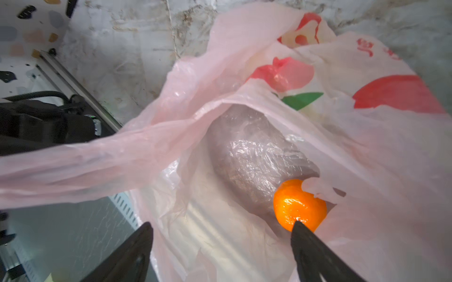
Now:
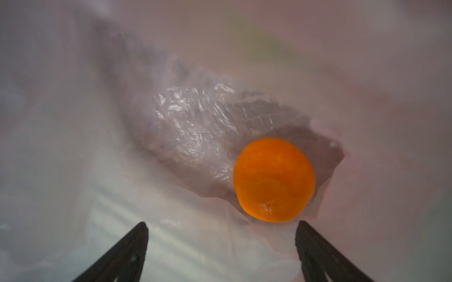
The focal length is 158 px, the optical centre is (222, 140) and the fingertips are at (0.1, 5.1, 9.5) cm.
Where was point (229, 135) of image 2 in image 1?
[272, 173]
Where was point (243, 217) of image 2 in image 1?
[275, 234]
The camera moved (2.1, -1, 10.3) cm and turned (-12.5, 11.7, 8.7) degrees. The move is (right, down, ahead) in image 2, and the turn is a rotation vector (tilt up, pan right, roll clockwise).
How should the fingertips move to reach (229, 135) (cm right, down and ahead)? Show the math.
Same point in image 1: (272, 173)
Lens distortion: small
Corrected for the turn = (272, 173) rotated by (12.5, -11.7, -8.7) degrees = (239, 132)
Shift in x = 239 − 229 = 10 px
Pixels from centre = 239 − 222 = 17 px
Depth = (focal length × move right − pixels from centre × move ahead) / shift = (158 × 2.1 − 17 × 10.3) / 10 = (331.8 − 175.1) / 10 = 156.7 / 10 = 15.7 cm
Right of the camera = (x − centre x) × depth / focal length = (229 − 222) × 15.7 / 158 = 0.7 cm
Down from the camera = (y − centre y) × depth / focal length = (135 − 140) × 15.7 / 158 = -0.5 cm
Offset = (right, down, depth) − fingertips = (0.7, -0.5, 15.7) − (0.1, 5.1, 9.5) = (0.6, -5.6, 6.2) cm
If I closed now, would that point be between the fingertips? no
